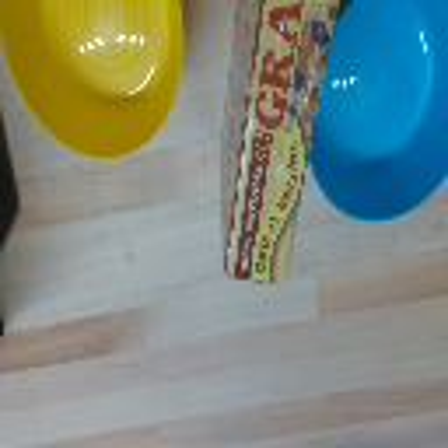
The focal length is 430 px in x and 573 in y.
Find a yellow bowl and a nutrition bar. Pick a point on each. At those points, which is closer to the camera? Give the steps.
Yellow bowl: at (96, 71), depth ≈ 32.3 cm
Nutrition bar: at (271, 148), depth ≈ 21.9 cm
Comparison: 21.9 < 32.3
Closer: nutrition bar
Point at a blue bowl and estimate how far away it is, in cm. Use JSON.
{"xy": [376, 106], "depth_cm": 33.7}
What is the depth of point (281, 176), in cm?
22.4
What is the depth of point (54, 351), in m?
0.42
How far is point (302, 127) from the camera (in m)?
0.21
